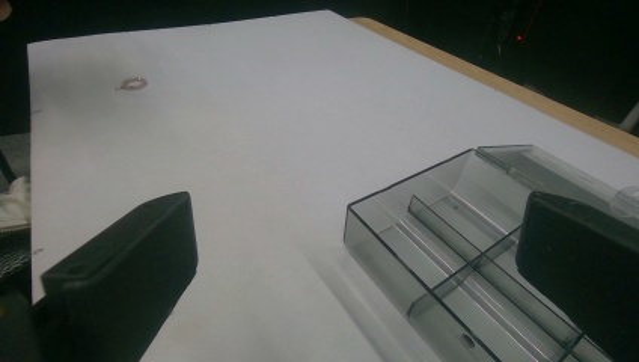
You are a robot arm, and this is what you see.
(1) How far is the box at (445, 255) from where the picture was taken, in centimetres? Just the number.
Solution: 22.4
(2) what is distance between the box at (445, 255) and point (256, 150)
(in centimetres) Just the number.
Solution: 18.4
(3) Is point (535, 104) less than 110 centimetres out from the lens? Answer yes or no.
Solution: yes
